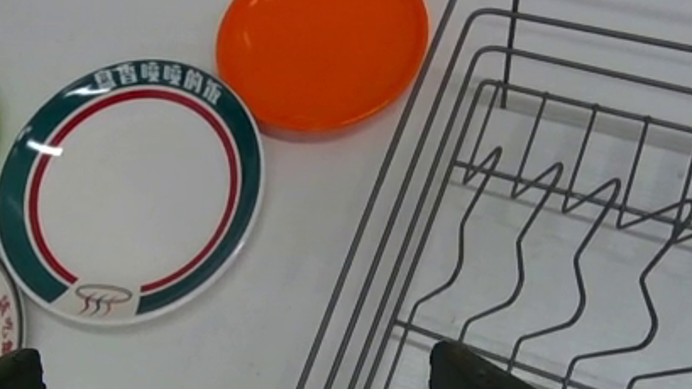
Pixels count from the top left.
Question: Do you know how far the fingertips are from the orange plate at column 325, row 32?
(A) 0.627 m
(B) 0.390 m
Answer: B

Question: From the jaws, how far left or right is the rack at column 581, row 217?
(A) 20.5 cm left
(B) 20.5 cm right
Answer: B

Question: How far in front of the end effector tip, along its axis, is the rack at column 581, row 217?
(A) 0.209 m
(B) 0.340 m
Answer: A

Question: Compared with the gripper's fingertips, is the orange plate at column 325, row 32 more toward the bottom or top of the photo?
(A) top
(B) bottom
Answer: A

